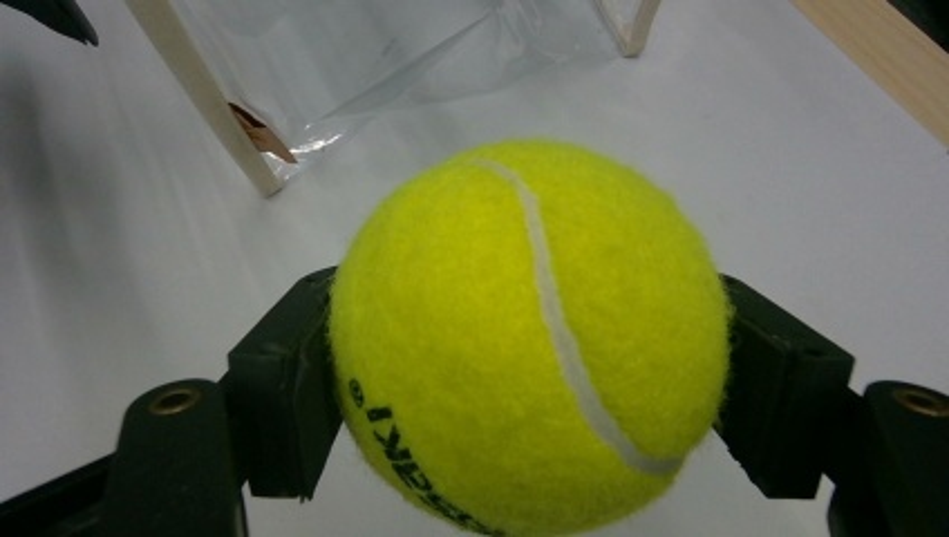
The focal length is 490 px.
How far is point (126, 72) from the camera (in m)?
0.255
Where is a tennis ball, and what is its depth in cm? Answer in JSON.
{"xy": [529, 316], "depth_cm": 5.7}
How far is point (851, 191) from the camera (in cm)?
25.1
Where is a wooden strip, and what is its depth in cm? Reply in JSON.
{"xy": [865, 25], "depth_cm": 33.3}
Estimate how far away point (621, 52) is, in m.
0.281
